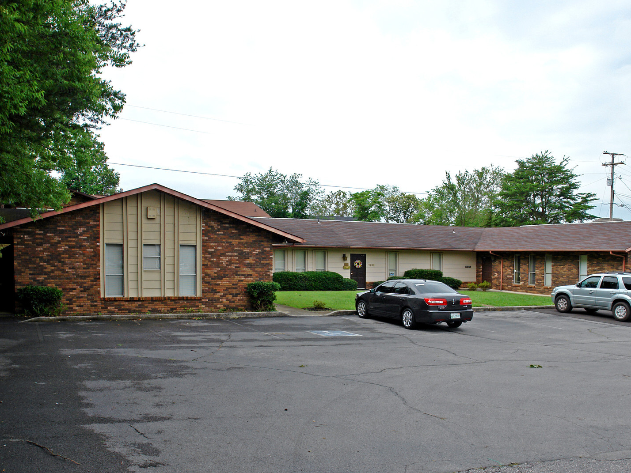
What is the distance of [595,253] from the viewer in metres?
27.7

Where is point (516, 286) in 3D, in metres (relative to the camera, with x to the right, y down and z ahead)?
(12.37, 3.08, 32.73)

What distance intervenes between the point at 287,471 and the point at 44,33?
35.0 ft

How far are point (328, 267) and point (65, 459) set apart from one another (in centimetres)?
2737

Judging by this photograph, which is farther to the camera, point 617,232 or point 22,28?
point 617,232

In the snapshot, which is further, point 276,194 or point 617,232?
point 276,194

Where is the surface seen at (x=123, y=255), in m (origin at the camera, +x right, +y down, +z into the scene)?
(-6.19, 0.60, 18.36)

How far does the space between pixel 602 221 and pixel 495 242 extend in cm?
685

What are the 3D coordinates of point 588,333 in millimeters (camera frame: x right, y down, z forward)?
(8338, 2976, 16064)

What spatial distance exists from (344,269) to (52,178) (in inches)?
768

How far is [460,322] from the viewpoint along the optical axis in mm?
16239

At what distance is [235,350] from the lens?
11897 mm

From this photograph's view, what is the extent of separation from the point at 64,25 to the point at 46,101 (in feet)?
5.59

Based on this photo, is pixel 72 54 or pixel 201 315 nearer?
pixel 72 54

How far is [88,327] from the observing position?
1534 centimetres

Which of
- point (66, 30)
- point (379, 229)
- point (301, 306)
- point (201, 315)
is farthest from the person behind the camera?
point (379, 229)

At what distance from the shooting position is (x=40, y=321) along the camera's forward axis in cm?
1657

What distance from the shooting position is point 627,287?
63.5 ft

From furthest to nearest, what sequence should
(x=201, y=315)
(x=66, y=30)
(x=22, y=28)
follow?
(x=201, y=315) → (x=66, y=30) → (x=22, y=28)

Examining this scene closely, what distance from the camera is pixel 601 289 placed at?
2034cm

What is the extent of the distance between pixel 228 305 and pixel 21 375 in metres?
10.5

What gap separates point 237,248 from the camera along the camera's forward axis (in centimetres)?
1949

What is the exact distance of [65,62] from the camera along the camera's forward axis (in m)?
12.4
